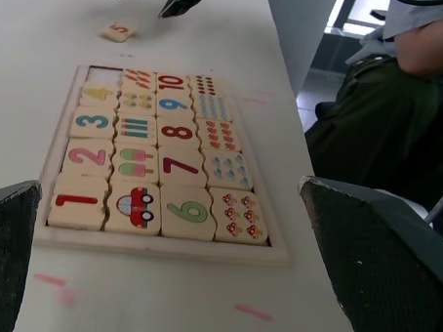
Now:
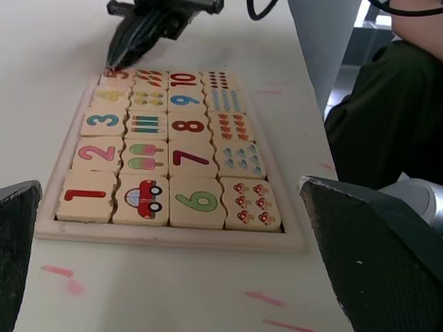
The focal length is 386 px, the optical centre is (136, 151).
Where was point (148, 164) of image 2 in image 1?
[139, 170]
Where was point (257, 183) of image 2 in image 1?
[244, 194]
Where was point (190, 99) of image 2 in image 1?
[178, 103]
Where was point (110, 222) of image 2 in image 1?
[102, 230]
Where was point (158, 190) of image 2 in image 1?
[149, 199]
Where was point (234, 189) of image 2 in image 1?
[223, 201]
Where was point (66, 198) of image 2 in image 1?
[58, 203]
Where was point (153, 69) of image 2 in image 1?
[141, 70]
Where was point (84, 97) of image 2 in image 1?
[71, 94]
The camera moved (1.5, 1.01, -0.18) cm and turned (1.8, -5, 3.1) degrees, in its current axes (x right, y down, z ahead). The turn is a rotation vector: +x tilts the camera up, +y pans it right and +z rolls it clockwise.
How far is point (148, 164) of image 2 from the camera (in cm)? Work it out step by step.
In image 1: (139, 170)
Lens distortion: small
Without the rotation = (139, 170) rotated by (-1.8, 5, -3.1) degrees = (174, 181)
Parallax in x = 174 - 148 = 26 px
Pixels from centre = 174 - 136 = 38 px
Depth = (focal length * move right - pixels from centre * move ahead) / parallax = (386 * 1.5 - 38 * (-0.18)) / 26 = (579 - (-6.84)) / 26 = 585.84 / 26 = 22.5 cm
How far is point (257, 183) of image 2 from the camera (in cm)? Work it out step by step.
In image 1: (244, 194)
Lens distortion: small
Without the rotation = (244, 194) rotated by (-1.8, 5, -3.1) degrees = (284, 201)
Parallax in x = 284 - 257 = 27 px
Pixels from centre = 284 - 136 = 148 px
Depth = (focal length * move right - pixels from centre * move ahead) / parallax = (386 * 1.5 - 148 * (-0.18)) / 27 = (579 - (-26.64)) / 27 = 605.64 / 27 = 22.4 cm
